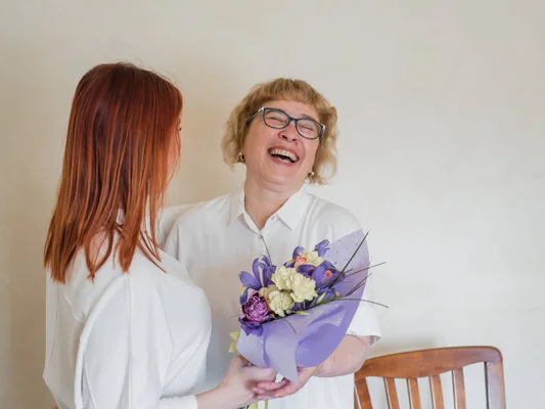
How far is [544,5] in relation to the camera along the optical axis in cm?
216

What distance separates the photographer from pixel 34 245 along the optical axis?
6.56ft

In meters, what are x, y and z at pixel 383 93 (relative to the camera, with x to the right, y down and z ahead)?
(0.46, -0.45, 2.12)

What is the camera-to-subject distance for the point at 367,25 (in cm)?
211

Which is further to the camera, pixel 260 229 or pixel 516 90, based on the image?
pixel 516 90

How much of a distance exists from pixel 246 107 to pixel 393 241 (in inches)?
33.4

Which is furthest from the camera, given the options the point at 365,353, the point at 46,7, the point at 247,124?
the point at 46,7

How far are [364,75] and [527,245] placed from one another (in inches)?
38.1

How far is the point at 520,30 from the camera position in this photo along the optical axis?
2.15 meters

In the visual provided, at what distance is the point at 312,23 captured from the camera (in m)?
2.10

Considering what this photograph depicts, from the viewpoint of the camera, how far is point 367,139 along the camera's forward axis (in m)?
2.12

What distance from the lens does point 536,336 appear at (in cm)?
215

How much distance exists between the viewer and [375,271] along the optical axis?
211 cm

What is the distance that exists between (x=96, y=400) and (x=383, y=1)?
182 centimetres

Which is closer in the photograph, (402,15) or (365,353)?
(365,353)

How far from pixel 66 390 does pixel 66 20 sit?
1460mm

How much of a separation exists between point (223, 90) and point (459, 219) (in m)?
1.10

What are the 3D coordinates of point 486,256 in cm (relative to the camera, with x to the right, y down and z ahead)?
(87, 21, 213)

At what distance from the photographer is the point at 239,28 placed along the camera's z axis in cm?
209

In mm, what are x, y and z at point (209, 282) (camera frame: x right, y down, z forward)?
(-201, 248, 1625)

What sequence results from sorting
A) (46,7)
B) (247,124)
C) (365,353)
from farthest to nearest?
1. (46,7)
2. (247,124)
3. (365,353)

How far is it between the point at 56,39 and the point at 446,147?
162 centimetres

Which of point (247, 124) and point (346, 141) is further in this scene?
point (346, 141)
